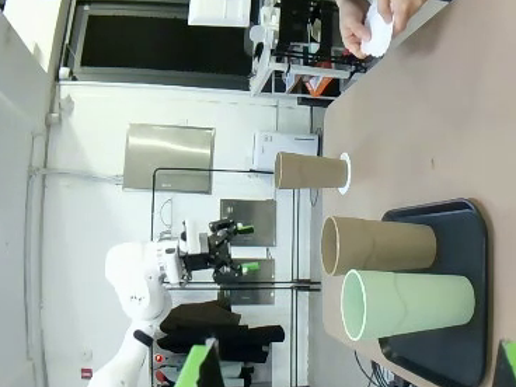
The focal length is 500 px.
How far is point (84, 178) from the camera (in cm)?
423.8
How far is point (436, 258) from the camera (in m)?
0.73
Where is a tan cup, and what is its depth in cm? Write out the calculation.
Position in the image: (354, 243)
Edges: (321, 246), (435, 246)
Span in pixels = 435 − 321 = 114 px
True span ≈ 16.9 cm
Depth = focal length × true span ÷ span in pixels = 500 × 16.9 ÷ 114 = 74.1 cm
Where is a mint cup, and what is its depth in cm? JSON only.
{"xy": [382, 303], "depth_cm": 58.1}
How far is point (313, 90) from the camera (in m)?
3.74
